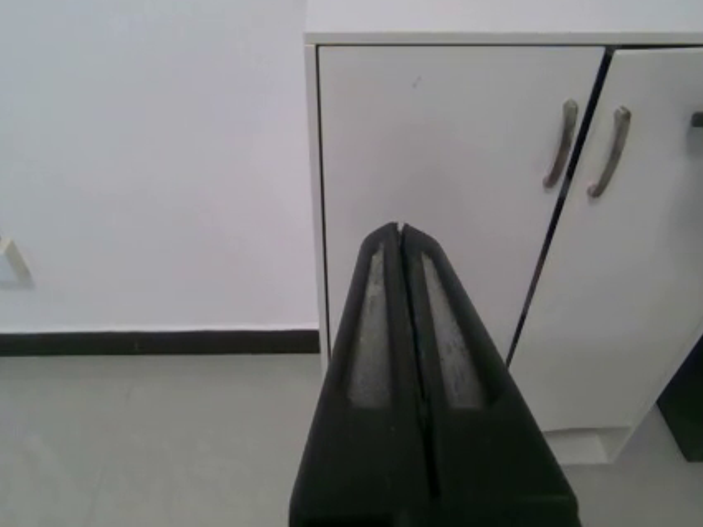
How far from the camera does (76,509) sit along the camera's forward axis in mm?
939

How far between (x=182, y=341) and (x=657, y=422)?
0.964 m

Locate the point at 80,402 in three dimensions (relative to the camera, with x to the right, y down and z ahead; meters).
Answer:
(-0.535, 0.274, 1.075)

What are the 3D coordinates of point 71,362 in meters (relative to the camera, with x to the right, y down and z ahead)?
(-0.582, 0.206, 1.136)

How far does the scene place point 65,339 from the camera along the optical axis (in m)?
1.111

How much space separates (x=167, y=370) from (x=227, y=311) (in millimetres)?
188

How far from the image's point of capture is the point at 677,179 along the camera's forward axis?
55.6 centimetres

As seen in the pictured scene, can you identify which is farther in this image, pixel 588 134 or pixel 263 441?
pixel 263 441

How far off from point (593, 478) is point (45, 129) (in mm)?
1094

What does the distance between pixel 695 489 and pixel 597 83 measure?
87.1cm

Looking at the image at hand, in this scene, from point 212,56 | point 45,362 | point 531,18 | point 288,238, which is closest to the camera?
point 531,18

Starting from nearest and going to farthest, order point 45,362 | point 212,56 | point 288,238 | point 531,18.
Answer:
point 531,18 → point 212,56 → point 288,238 → point 45,362

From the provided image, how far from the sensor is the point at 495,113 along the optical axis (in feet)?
1.622

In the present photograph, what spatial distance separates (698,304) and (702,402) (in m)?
0.345

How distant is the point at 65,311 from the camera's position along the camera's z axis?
3.512 feet

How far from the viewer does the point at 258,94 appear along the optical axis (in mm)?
771

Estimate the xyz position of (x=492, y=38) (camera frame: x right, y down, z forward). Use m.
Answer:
(0.115, -0.184, 0.446)

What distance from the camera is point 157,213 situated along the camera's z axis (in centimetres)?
91.3

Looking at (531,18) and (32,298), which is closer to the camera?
(531,18)

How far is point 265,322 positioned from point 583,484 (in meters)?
0.672

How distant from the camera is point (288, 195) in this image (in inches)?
35.14

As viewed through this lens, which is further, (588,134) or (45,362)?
(45,362)

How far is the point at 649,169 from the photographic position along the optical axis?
54.7cm
